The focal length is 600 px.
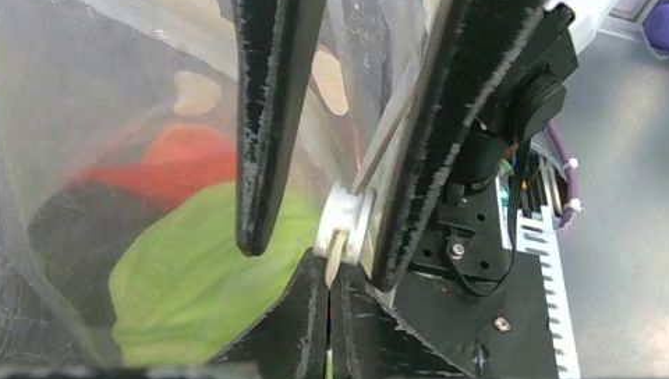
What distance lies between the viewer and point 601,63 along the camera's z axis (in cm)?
60.4

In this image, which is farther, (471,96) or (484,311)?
(484,311)

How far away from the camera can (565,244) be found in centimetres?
43.6

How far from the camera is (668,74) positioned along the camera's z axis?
621 mm

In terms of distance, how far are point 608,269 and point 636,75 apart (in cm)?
26.9

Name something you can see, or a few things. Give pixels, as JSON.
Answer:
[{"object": "green cabbage", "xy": [187, 283]}]

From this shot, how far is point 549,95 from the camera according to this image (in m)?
0.34

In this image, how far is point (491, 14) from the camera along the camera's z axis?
0.09 m

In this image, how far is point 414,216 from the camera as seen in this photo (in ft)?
0.37

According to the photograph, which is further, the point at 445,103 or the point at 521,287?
the point at 521,287

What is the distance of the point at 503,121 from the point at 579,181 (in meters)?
0.16

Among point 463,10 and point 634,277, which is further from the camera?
point 634,277

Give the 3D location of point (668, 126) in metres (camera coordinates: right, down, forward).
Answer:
(0.315, -0.060, 0.562)

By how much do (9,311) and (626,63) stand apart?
23.33 inches

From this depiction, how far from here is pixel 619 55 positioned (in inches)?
24.54

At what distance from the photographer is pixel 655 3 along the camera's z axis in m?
0.65

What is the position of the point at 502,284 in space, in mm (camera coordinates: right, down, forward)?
(111, 63, 396)

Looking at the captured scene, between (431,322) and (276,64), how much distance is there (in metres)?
0.30
